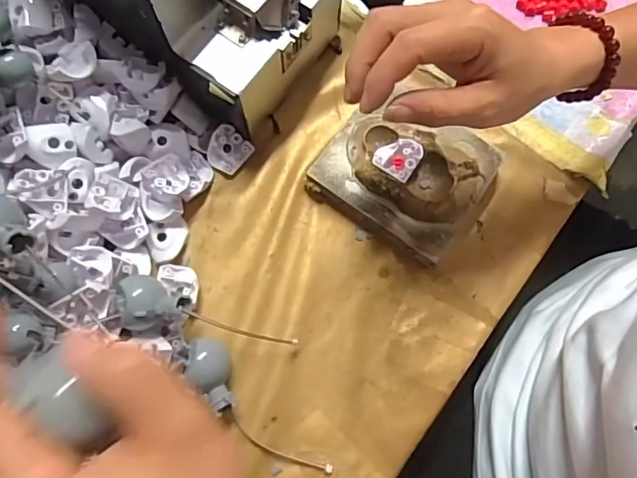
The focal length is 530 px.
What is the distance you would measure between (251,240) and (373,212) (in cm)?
9.5

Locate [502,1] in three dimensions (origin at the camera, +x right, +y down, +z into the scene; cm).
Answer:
(16.4, -21.2, 45.7)

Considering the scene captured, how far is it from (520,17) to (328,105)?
0.192m

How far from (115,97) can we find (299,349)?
224 mm

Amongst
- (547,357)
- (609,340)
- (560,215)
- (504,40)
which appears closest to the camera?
(504,40)

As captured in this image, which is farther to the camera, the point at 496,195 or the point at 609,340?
the point at 496,195

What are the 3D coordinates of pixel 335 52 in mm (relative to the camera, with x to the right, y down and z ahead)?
(14, -160, 446)

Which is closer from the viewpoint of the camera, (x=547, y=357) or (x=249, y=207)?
(x=547, y=357)

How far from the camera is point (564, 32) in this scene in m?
0.299

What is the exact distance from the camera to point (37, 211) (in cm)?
36.0

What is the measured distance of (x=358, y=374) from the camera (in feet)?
1.251

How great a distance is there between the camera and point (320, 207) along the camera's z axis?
41.3 cm

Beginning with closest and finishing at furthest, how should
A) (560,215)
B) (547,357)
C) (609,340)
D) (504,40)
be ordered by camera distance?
(504,40)
(609,340)
(547,357)
(560,215)

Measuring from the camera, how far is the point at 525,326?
412mm

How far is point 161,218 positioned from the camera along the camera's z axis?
1.287ft

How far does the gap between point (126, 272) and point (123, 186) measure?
0.201 ft

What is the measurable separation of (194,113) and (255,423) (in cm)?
23.1

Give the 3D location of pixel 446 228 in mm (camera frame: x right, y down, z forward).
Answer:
(93, -8, 383)

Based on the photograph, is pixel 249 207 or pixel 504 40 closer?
pixel 504 40

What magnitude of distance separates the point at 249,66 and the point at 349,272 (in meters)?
0.165

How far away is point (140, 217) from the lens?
0.388 m

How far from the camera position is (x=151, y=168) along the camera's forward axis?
39.2 centimetres

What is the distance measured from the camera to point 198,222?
0.411 metres
